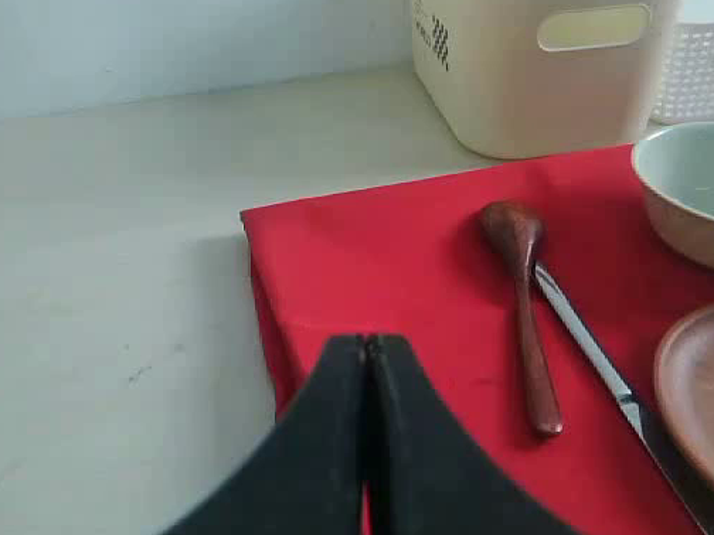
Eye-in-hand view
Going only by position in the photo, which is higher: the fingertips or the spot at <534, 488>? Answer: The fingertips are higher in the photo.
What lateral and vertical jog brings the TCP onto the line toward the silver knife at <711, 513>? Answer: Adjust 13 centimeters right and 14 centimeters down.
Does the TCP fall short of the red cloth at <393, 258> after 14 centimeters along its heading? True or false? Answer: True.
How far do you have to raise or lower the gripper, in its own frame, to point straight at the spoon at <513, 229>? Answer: The up/down move of the end effector in its own frame that lines it up with the spoon at <513, 229> is 9 centimeters down.
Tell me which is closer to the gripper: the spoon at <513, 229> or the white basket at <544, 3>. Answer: It would be the spoon.
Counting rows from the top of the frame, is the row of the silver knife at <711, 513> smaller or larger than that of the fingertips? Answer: The row number is larger for the silver knife at <711, 513>.
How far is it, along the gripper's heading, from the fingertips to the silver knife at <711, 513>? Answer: 12 centimeters ahead.
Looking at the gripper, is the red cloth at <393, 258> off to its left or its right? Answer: I'm going with right.
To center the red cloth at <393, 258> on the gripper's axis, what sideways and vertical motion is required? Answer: It's 2 centimeters right and 11 centimeters down in the gripper's frame.
